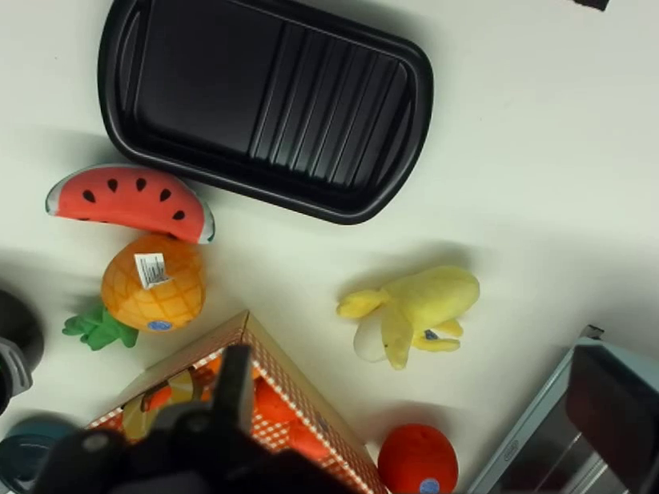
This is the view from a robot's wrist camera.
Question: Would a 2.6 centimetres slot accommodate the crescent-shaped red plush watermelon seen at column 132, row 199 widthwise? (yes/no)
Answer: No.

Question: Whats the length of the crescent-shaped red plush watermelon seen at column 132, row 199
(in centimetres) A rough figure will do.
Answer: 12 centimetres.

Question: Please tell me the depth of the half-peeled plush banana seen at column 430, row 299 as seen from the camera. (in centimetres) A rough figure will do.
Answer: 51 centimetres.

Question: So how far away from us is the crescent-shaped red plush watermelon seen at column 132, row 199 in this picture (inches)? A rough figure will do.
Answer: 19 inches.

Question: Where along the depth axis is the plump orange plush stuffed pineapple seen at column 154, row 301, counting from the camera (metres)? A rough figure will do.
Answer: 0.47 metres.

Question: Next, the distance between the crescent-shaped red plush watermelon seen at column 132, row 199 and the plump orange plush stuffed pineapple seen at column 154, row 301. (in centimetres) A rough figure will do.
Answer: 9 centimetres.

